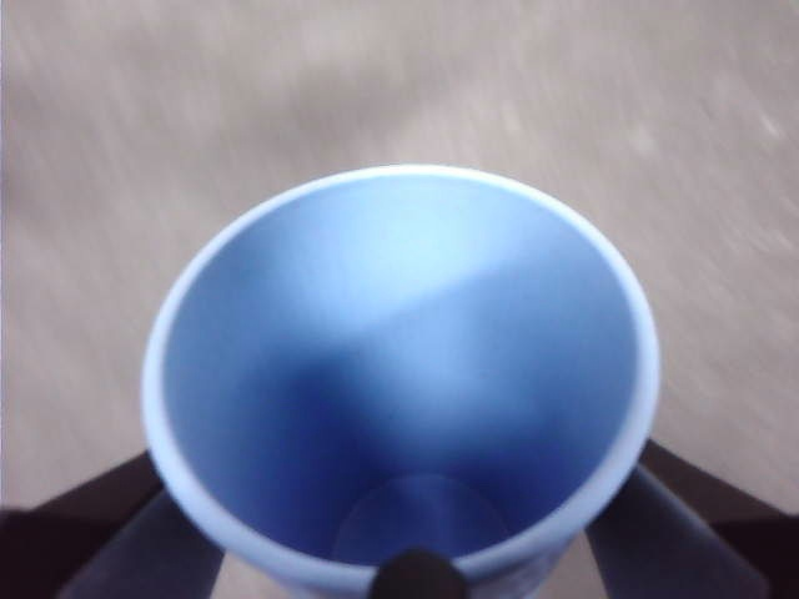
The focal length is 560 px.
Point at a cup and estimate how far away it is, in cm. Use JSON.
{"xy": [400, 374], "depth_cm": 13.5}
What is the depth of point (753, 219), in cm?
29.0
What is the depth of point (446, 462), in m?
0.155
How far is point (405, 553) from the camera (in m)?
0.062
